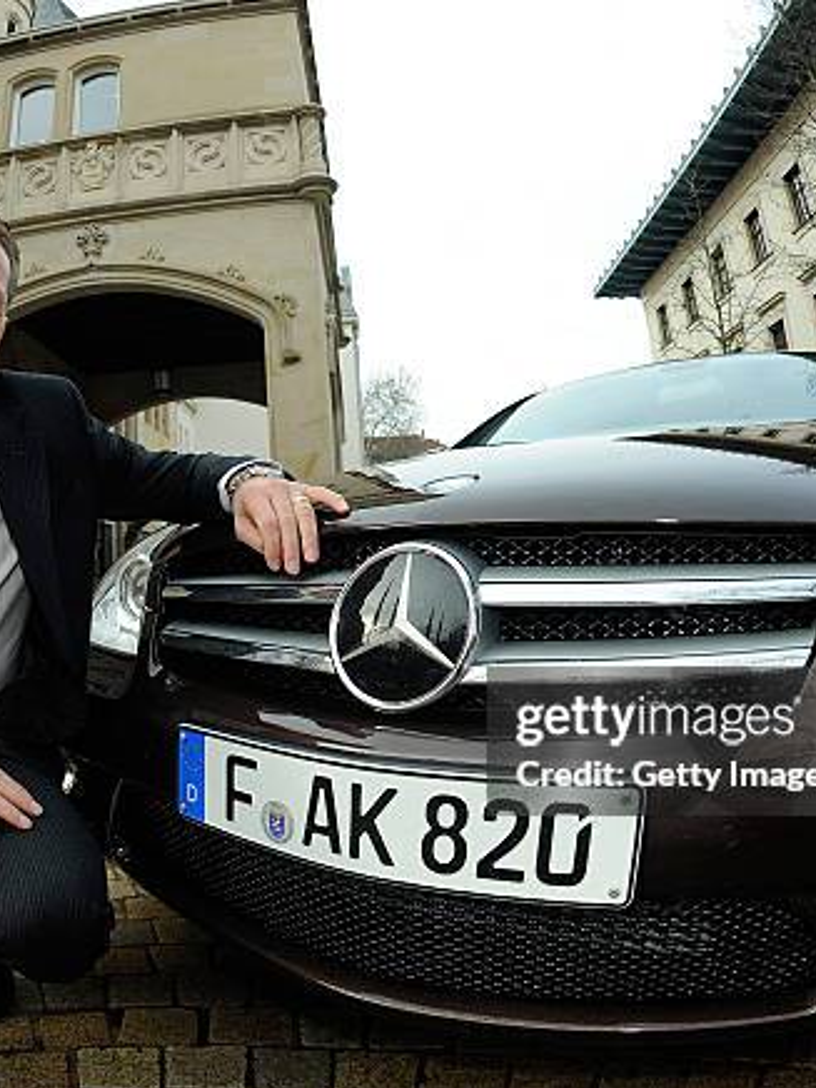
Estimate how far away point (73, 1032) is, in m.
1.342
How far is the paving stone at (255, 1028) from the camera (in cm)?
132.4
